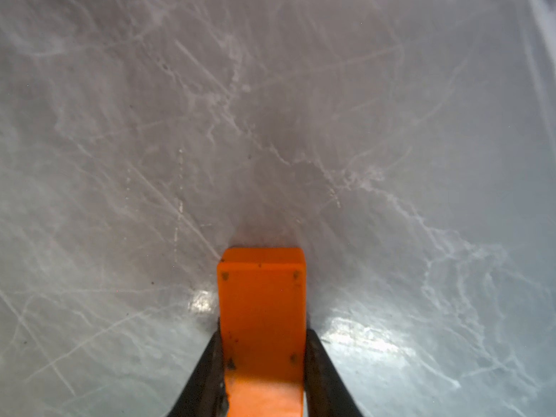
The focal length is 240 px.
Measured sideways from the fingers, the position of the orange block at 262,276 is 1 mm left.
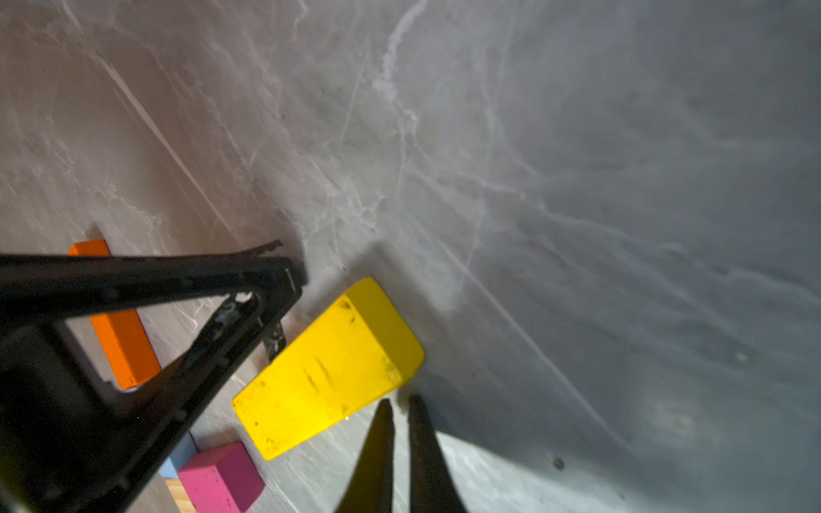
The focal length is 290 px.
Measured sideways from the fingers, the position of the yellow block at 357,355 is 13 mm left.
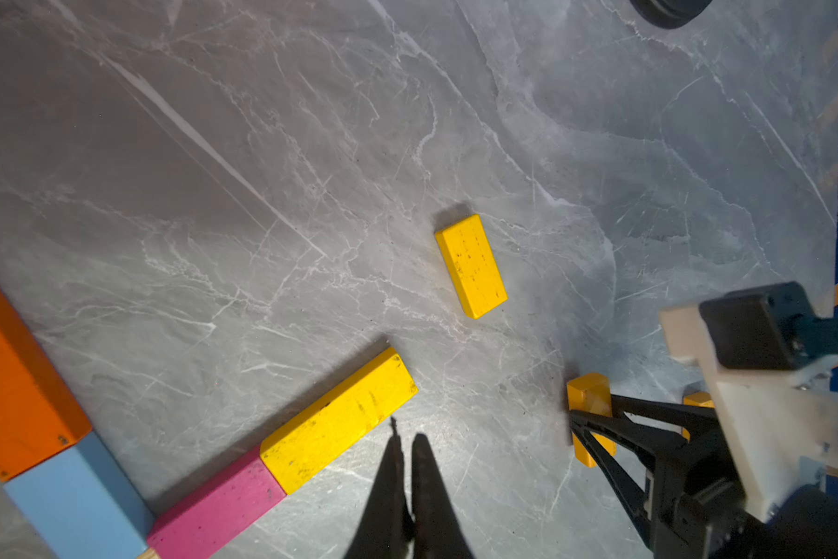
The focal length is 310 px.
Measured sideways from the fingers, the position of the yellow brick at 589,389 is 136 mm right.
